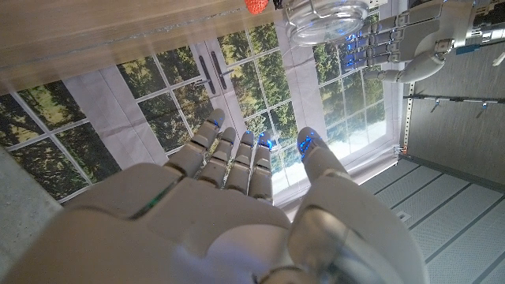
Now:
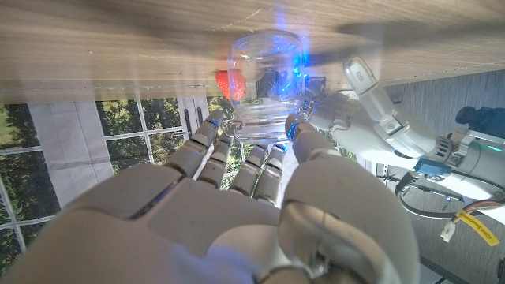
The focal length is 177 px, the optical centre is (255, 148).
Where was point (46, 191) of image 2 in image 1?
[106, 156]
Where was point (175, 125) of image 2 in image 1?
[194, 75]
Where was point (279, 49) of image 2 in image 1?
out of view
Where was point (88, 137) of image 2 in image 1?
[122, 102]
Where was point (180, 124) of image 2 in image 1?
[198, 73]
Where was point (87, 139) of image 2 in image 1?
[122, 104]
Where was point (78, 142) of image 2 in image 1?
[115, 108]
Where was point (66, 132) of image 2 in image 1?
[102, 102]
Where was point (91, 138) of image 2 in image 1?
[125, 103]
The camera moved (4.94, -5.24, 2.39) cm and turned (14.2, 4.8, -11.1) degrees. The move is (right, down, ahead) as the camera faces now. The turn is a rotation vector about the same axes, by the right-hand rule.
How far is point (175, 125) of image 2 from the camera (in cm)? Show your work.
Same point in image 1: (194, 75)
Lens distortion: small, but non-square pixels can throw off triangulation
Depth: about 62.8 cm
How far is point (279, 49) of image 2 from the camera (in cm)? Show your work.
Same point in image 1: out of view, so can't triangulate
Depth: about 12.3 cm
